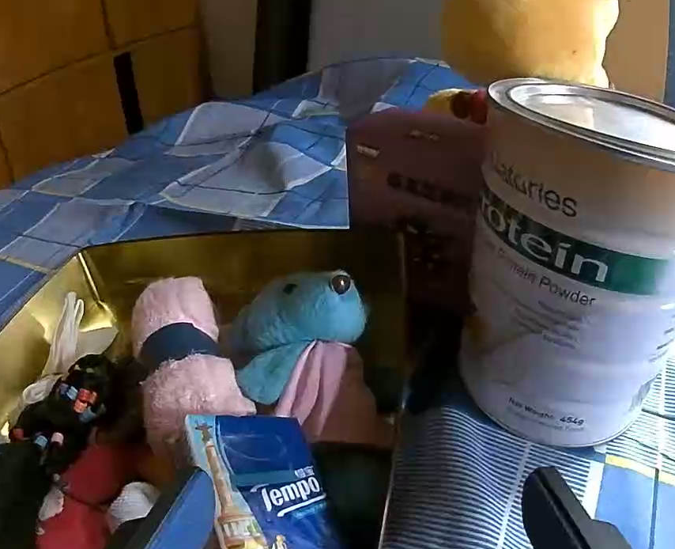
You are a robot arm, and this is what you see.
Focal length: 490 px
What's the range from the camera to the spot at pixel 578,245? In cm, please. 17.3
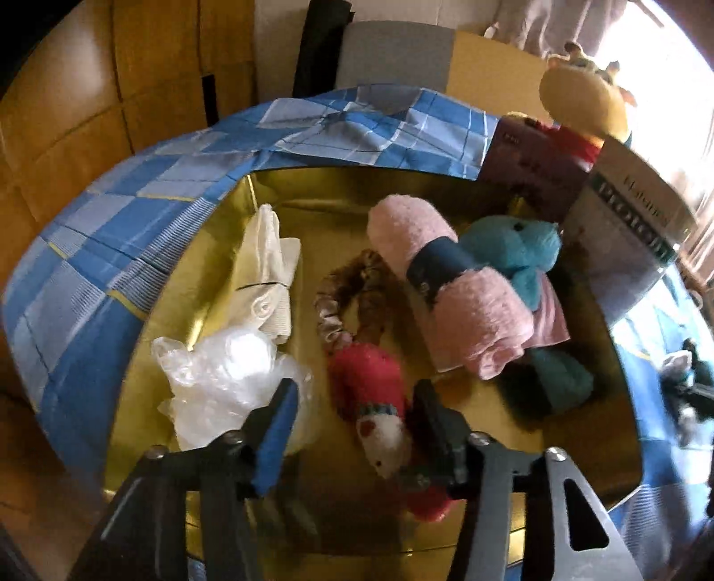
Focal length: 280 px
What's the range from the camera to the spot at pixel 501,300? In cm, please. 12.4
